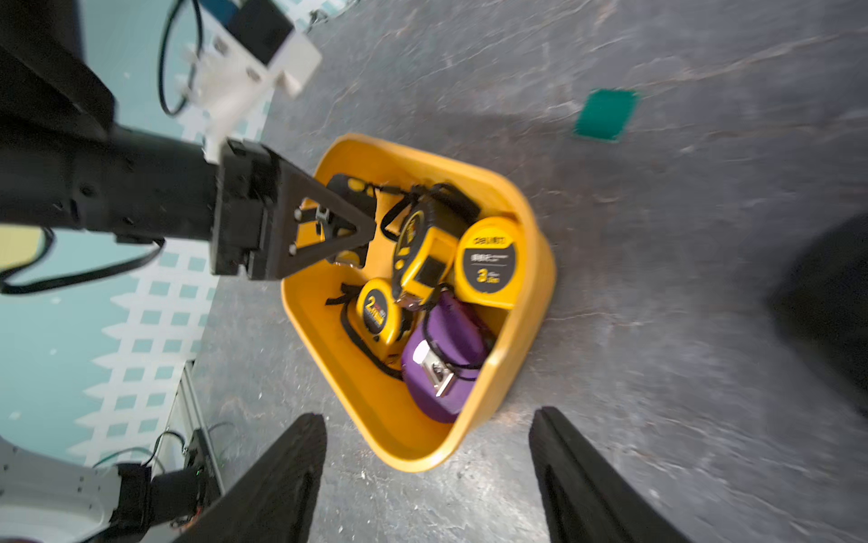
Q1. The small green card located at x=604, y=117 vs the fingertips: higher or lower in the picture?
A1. In the picture, the small green card located at x=604, y=117 appears higher than the fingertips.

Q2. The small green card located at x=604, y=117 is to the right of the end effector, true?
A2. yes

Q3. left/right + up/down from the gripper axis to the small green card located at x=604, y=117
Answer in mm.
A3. Aligning the claw with the small green card located at x=604, y=117 in the gripper's frame takes 111mm to the right and 79mm up.

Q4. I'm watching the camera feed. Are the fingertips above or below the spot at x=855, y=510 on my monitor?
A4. The fingertips appear above the spot at x=855, y=510 in the camera image.

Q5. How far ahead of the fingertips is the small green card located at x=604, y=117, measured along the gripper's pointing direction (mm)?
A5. For the fingertips to be even with the small green card located at x=604, y=117, the arm must advance 149mm.

